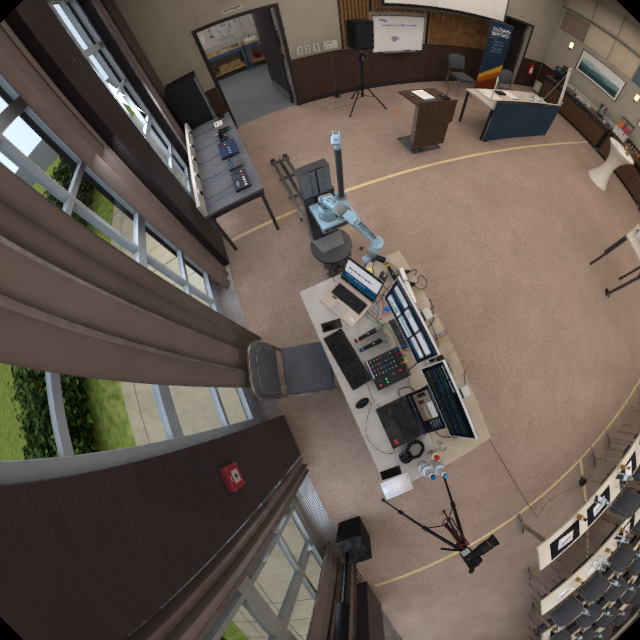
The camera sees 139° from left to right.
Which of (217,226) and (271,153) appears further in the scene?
(271,153)

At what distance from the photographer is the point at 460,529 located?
3.859ft

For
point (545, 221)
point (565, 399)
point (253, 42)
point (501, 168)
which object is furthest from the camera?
point (253, 42)

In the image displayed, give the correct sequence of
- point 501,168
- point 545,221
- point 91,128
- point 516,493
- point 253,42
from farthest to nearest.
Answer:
point 253,42, point 501,168, point 545,221, point 516,493, point 91,128

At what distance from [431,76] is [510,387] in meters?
6.35

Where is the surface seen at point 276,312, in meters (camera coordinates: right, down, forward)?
(-0.468, -0.081, 2.804)

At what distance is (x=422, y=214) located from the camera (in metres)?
2.91

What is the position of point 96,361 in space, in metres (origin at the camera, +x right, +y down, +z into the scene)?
(-0.683, 0.127, 0.593)

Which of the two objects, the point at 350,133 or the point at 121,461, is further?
the point at 350,133

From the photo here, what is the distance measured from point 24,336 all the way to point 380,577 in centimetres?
354.0

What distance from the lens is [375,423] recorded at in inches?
67.74

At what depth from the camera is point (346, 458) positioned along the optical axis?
7.676 ft

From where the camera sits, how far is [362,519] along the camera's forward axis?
2140 mm

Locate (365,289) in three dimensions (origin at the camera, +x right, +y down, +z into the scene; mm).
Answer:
(333, -223, 1898)

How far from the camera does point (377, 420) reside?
67.88 inches

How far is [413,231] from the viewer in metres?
2.87

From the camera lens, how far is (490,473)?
81.65 inches

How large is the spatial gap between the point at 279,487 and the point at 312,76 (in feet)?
19.07

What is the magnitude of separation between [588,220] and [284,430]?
573.2cm

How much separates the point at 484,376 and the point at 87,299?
311.4 cm

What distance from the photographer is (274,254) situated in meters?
2.99

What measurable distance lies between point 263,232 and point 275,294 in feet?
2.84

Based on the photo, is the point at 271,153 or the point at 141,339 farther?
the point at 271,153
